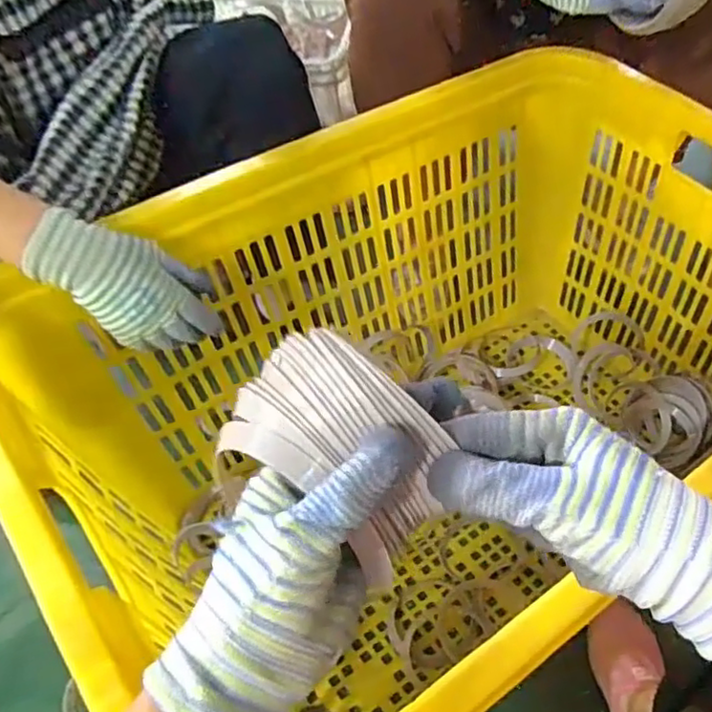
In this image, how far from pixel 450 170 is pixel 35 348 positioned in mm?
540

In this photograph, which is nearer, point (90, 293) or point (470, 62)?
point (90, 293)

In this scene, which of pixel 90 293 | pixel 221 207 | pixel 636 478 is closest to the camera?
pixel 636 478

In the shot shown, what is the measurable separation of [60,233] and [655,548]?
1.994ft

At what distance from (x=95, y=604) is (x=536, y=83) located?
776 mm

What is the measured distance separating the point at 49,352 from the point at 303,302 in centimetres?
29.8

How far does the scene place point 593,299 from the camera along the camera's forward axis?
3.366ft

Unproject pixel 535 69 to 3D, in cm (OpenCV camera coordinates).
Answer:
(23.9, -35.2, 83.7)

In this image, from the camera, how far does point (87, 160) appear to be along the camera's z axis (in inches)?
31.74

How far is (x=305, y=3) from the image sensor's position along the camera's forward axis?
1381 millimetres

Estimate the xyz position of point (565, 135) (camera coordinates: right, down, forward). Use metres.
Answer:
(0.308, -0.304, 0.914)

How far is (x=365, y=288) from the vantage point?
92.6 centimetres

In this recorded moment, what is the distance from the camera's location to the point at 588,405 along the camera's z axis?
0.968 metres

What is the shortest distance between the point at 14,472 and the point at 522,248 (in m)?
0.796

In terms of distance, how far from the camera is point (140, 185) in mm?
876

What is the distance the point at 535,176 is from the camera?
96.1 cm

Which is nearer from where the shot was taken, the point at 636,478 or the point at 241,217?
the point at 636,478

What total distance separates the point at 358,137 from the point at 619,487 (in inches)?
25.69

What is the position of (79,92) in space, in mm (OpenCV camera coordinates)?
(-287, -277, 838)

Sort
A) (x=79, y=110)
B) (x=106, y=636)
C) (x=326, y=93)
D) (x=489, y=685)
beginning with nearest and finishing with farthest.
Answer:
(x=489, y=685), (x=106, y=636), (x=79, y=110), (x=326, y=93)

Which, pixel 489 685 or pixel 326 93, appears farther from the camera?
pixel 326 93

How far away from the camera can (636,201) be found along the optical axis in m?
0.873

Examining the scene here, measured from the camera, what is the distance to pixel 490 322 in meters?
1.106
